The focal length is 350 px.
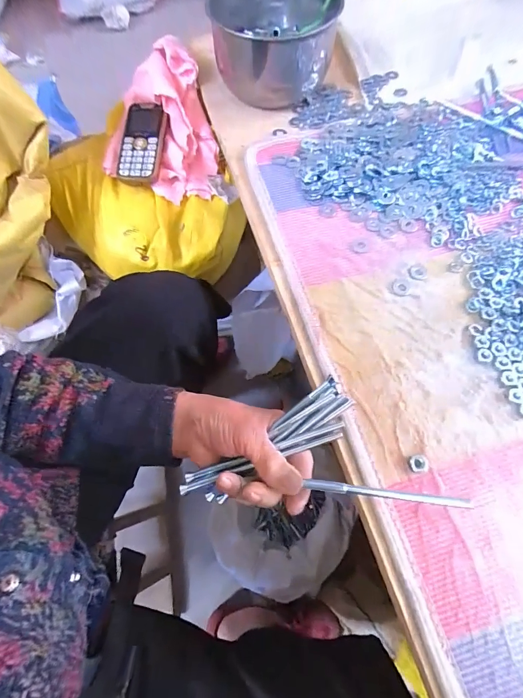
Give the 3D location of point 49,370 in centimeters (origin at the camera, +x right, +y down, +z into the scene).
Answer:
(-20.4, 2.1, 33.7)

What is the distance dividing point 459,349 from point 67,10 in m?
1.723

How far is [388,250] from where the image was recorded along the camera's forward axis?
1.281 ft

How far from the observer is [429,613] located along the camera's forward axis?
10.12 inches

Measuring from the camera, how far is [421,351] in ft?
1.119

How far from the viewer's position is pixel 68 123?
0.725 m

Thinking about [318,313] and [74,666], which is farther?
[318,313]

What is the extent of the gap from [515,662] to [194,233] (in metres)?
0.538

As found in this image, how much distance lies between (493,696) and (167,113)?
2.197 feet

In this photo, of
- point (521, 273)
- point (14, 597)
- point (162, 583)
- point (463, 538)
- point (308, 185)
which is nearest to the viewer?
point (14, 597)

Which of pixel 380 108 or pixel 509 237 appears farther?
pixel 380 108

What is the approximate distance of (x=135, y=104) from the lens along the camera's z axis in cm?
50.8

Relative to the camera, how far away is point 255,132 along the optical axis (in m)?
0.468

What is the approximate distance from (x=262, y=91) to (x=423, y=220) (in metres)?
0.264

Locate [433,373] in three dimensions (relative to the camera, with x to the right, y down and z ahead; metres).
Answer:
(0.163, 0.023, 0.332)

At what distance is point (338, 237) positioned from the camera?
0.391m

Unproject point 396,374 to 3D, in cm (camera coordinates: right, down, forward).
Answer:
(12.8, 2.4, 33.1)

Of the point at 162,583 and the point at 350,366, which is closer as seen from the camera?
the point at 350,366

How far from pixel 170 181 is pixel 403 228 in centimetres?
32.6

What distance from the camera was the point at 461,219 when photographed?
0.404 metres

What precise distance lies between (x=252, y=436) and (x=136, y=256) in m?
0.342

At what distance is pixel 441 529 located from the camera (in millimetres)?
279

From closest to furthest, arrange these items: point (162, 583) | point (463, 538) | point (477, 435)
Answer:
point (463, 538), point (477, 435), point (162, 583)
